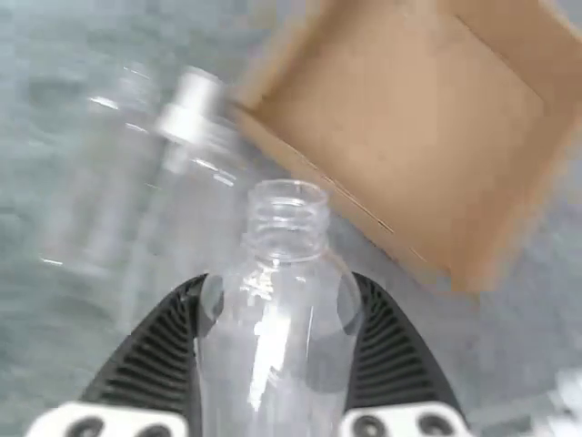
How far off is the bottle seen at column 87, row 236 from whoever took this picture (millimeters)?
Around 238 millimeters.
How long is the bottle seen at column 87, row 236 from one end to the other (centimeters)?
Looks like 12.3 centimeters.
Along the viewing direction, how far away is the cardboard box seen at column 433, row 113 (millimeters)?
That's 302 millimeters.
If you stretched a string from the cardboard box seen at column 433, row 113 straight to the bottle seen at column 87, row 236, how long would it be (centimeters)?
Around 24.6 centimeters, point to point.
